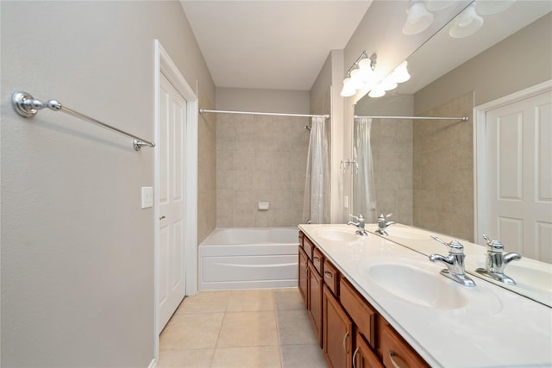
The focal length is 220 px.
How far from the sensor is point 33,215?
2.13 ft

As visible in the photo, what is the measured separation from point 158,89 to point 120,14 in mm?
432

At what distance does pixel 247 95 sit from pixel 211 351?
3240 millimetres

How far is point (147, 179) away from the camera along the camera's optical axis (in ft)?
4.38

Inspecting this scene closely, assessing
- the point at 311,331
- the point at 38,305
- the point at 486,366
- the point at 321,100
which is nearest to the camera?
the point at 486,366

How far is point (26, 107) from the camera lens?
24.0 inches

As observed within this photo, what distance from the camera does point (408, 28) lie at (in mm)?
1340

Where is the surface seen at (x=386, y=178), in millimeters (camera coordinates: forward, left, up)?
(1696, -850, 40)

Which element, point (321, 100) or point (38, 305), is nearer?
point (38, 305)

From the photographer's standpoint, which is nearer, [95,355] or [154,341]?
[95,355]

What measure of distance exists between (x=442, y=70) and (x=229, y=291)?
2.66 metres

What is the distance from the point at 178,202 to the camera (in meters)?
2.12

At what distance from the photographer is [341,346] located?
1.06 m

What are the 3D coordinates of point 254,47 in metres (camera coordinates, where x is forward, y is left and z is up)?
(2.47, 0.24, 1.52)

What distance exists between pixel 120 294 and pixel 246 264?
5.28 feet

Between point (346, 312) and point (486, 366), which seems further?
point (346, 312)

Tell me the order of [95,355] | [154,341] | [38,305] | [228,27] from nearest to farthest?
[38,305], [95,355], [154,341], [228,27]

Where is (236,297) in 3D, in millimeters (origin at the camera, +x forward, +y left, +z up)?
(2365, 420, -1217)

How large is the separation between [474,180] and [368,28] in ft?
5.48

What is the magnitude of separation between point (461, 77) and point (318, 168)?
1.67 metres

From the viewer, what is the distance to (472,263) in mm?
974

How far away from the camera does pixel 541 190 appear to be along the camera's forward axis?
0.73 metres

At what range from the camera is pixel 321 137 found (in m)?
2.67
